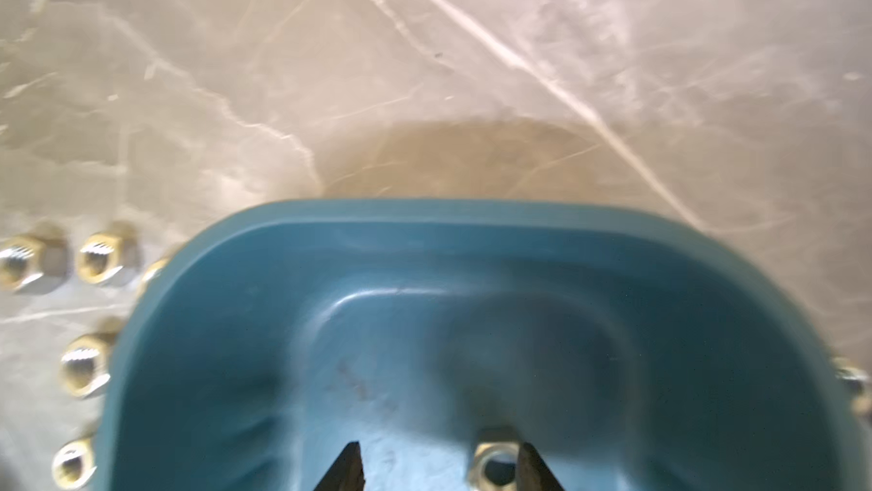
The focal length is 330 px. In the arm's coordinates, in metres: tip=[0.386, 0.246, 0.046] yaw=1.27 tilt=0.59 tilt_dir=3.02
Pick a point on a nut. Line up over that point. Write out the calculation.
Nut: pixel (494, 477)
Where the gripper would land: (446, 418)
Offset right in the picture: about 0.019 m
Offset up in the picture: about -0.019 m
Picture right, in the arm's axes = (cos(yaw), sin(yaw)) = (cos(1.27), sin(1.27)) = (0.296, 0.955)
Picture up, in the arm's axes = (-sin(yaw), cos(yaw)) = (-0.955, 0.296)
Move = offset right * picture right + offset up * picture up = 0.019 * (0.296, 0.955) + (-0.019) * (-0.955, 0.296) = (0.024, 0.013) m
New position = tip + move = (0.386, 0.246) + (0.024, 0.013) = (0.410, 0.259) m
Distance to move = sqrt(0.024^2 + 0.013^2) = 0.027 m
Already lined up (within 0.02 m)? 0.027 >= 0.02, so no
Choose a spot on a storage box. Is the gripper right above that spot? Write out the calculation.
Storage box: pixel (411, 212)
Where the gripper would land: (446, 418)
Offset right in the picture: about -0.002 m
Offset up in the picture: about 0.061 m
Picture right, in the arm's axes = (cos(yaw), sin(yaw)) = (cos(1.27), sin(1.27)) = (0.296, 0.955)
Picture up, in the arm's axes = (-sin(yaw), cos(yaw)) = (-0.955, 0.296)
Move = offset right * picture right + offset up * picture up = -0.002 * (0.296, 0.955) + 0.061 * (-0.955, 0.296) = (-0.059, 0.016) m
New position = tip + move = (0.386, 0.246) + (-0.059, 0.016) = (0.327, 0.262) m
Distance to move = sqrt((-0.059)^2 + 0.016^2) = 0.061 m
Lined up (within 0.02 m)? 0.061 >= 0.02, so no
